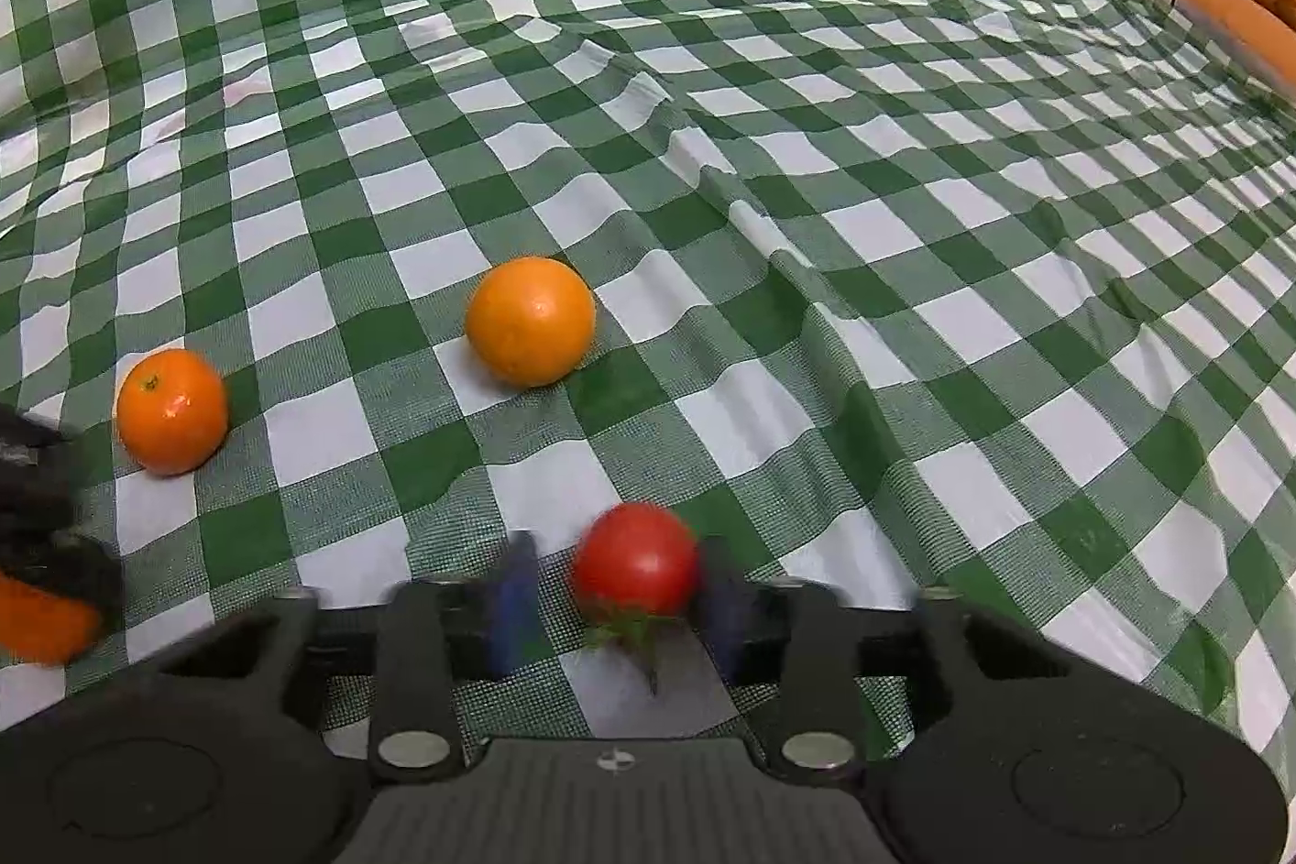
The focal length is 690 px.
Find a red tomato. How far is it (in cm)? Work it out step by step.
Position in the image: (638, 552)
Edges: (574, 561), (696, 557)
Size in pixels = √((696 - 574)² + (561 - 557)²) = 122 px
Physical size ≈ 2.4 cm
Depth = focal length · physical size / size in pixels = 690 · 2.4 / 122 = 13.6 cm
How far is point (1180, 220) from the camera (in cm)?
28.9
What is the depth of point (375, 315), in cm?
23.4
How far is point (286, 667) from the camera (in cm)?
6.9
